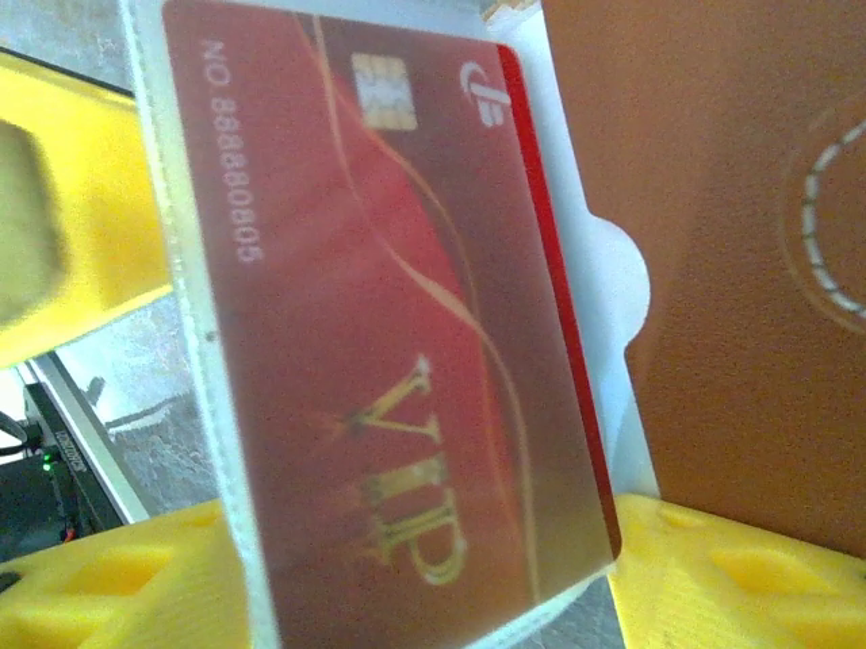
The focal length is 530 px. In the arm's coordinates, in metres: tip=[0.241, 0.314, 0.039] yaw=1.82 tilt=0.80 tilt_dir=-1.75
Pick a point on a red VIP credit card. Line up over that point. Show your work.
Red VIP credit card: at (410, 391)
Spot straight below the gripper: (516, 477)
Gap right in the picture ~ 0.012 m (measured in the arm's xy plane; from this camera angle, the point appears left of the landing spot)
Gap up in the picture ~ 0.030 m
Picture right, in the arm's axes = (cos(yaw), sin(yaw)) = (cos(1.82), sin(1.82)) = (-0.247, 0.969)
Picture up, in the arm's axes = (-sin(yaw), cos(yaw)) = (-0.969, -0.247)
Move = gap right * picture right + gap up * picture up = 0.012 * (-0.247, 0.969) + 0.030 * (-0.969, -0.247) = (-0.032, 0.004) m
Target = tip + move = (0.241, 0.314) + (-0.032, 0.004) = (0.209, 0.318) m
Distance to move = sqrt((-0.032)**2 + 0.004**2) = 0.032 m
Already lined up (within 0.02 m)? 0.032 >= 0.02, so no
